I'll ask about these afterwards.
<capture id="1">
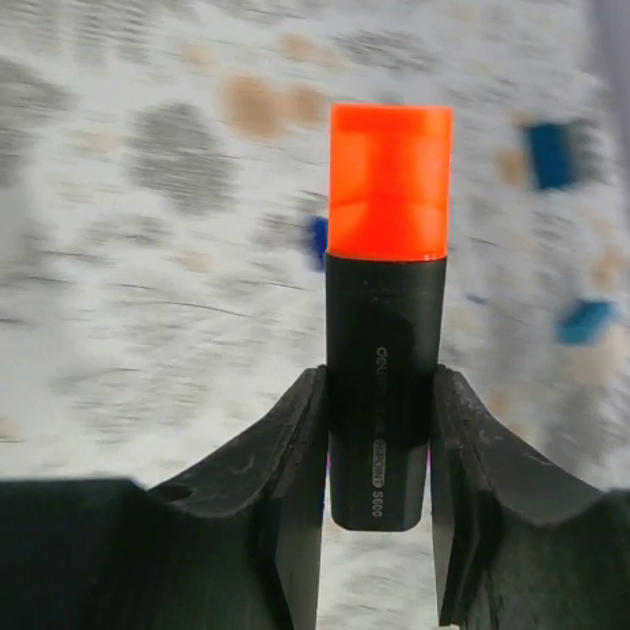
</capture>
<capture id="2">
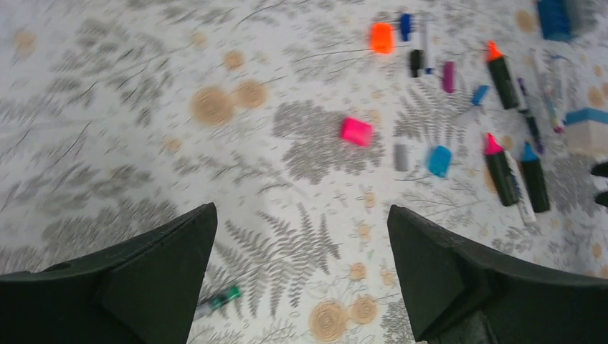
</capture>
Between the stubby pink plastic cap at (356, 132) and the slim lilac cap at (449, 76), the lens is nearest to the stubby pink plastic cap.
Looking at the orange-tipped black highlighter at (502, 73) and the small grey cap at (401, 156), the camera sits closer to the small grey cap.
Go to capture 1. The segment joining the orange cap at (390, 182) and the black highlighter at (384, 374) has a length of 4.2 centimetres.
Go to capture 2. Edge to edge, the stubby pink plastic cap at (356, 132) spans 3.5 centimetres.
